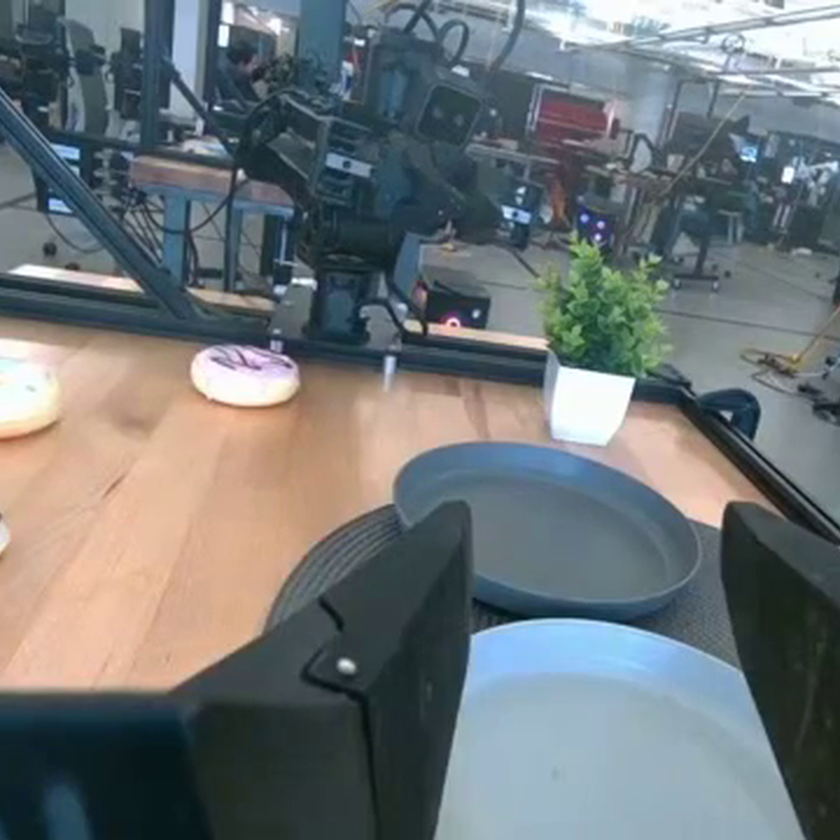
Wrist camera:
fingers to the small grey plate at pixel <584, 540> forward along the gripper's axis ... 343 mm
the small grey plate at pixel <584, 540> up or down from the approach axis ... down
